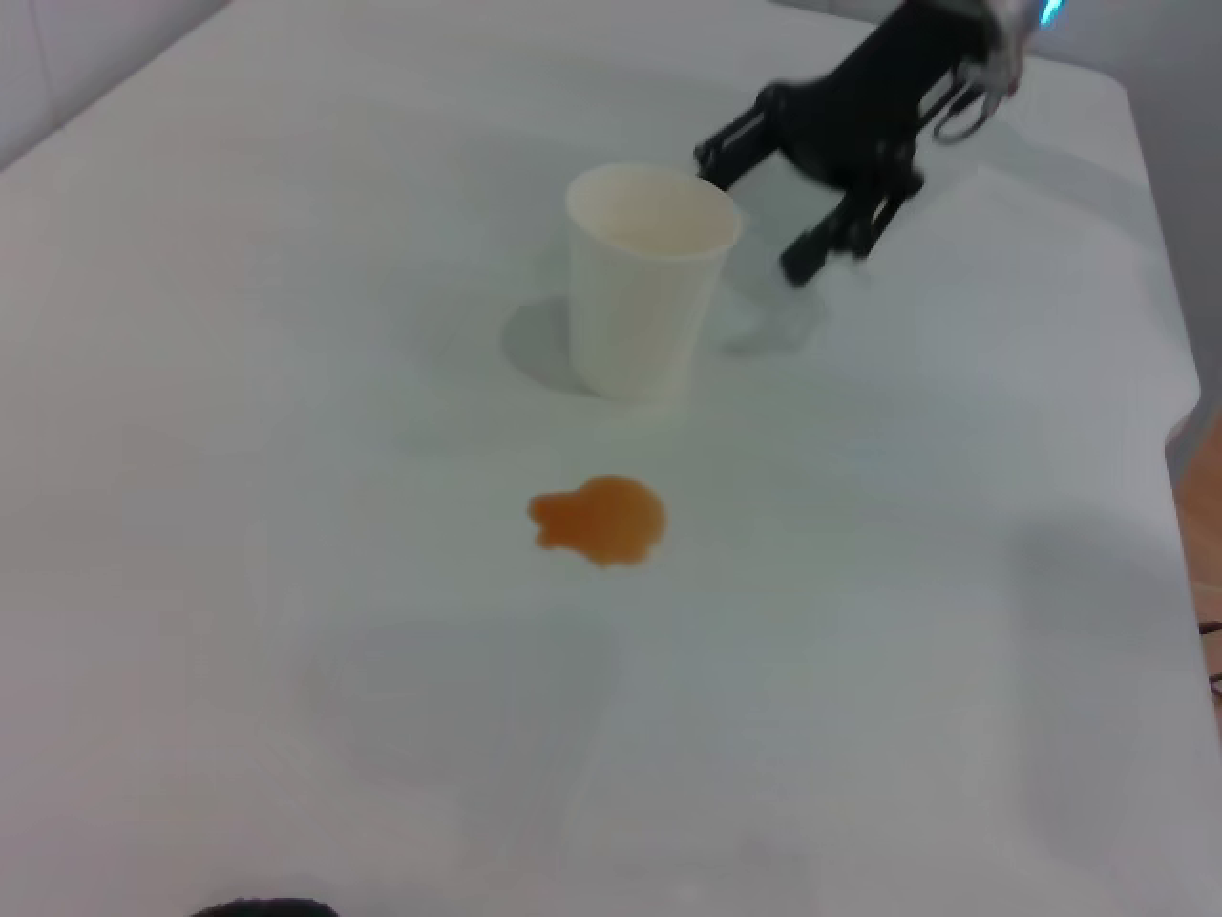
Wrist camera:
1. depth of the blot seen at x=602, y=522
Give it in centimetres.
45.3
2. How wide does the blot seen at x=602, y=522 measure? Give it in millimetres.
53
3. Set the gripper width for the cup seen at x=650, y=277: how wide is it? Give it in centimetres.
6.2
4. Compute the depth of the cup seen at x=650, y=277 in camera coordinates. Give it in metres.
0.451
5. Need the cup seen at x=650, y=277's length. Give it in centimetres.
10.2
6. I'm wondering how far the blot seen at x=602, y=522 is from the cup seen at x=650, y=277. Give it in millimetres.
97
